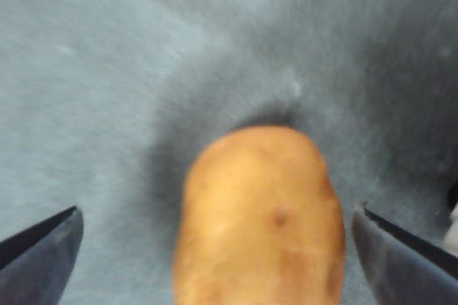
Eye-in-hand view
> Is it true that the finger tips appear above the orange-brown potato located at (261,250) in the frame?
Yes.
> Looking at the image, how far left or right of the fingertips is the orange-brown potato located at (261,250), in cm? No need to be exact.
Best guess: 1 centimeter right.
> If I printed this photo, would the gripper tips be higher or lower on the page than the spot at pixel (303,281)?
In the photo, the gripper tips appear higher than the spot at pixel (303,281).
